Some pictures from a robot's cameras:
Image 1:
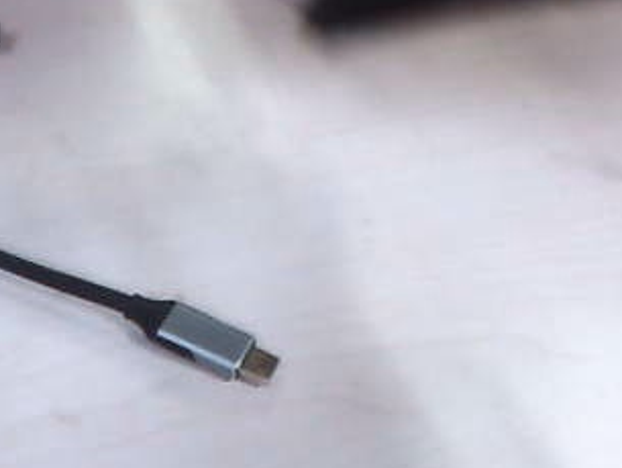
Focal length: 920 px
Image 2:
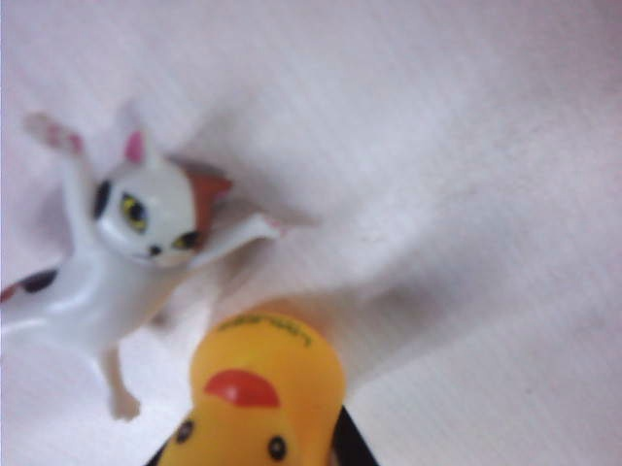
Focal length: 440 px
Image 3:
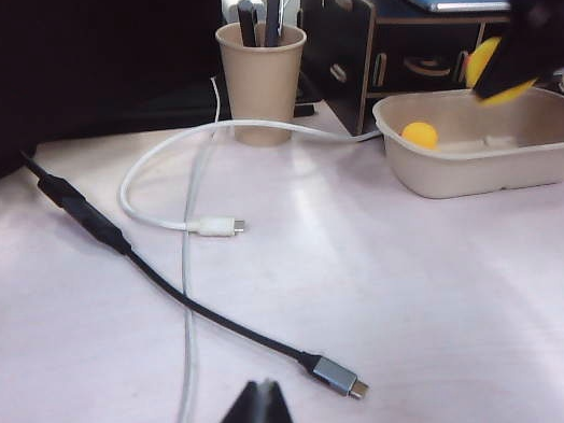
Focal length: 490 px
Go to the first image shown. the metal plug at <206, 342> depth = 203 millimeters.
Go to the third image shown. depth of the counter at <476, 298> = 290 millimeters.
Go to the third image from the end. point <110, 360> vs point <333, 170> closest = Point <110, 360>.
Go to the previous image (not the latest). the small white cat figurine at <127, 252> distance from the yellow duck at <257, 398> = 31 millimeters.
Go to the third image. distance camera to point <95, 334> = 271 millimeters.
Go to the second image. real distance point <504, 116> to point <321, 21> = 36 millimeters.
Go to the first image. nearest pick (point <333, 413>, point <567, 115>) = Point <333, 413>.
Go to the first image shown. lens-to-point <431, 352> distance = 215 millimeters.
